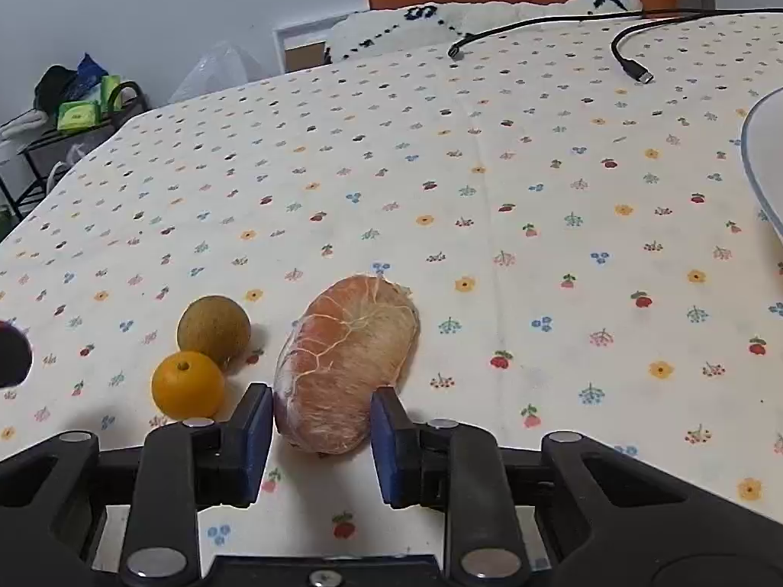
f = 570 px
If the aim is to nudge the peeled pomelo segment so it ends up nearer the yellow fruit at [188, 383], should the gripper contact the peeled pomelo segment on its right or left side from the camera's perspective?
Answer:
right
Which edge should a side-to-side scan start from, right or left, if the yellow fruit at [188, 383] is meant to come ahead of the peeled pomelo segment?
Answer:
left
